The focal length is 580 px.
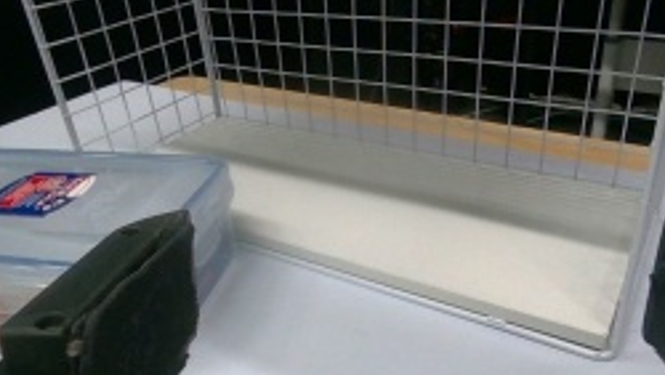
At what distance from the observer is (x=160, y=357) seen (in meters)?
0.081

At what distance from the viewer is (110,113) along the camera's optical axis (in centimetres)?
65.5

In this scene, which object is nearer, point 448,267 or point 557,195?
point 448,267

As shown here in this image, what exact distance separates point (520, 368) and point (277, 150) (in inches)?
11.29

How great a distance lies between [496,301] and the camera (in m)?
0.303

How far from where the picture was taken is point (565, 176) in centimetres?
43.0

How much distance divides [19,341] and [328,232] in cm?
31.7

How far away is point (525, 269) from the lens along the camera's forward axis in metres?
0.323

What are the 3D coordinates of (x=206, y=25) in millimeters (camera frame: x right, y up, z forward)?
(-116, 149, 549)

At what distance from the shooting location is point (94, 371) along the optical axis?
0.212 ft

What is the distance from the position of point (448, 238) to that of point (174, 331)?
11.41 inches

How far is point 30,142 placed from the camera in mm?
596

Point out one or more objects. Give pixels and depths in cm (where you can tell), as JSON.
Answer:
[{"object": "rack", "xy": [400, 99]}, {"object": "container", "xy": [27, 230], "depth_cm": 30.3}]

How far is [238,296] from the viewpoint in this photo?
0.347 metres

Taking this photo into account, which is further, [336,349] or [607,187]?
[607,187]

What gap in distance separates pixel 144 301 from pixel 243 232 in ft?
1.046

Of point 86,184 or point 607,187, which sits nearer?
point 86,184

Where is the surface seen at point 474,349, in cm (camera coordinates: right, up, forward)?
(7.4, -8.4, 29.1)
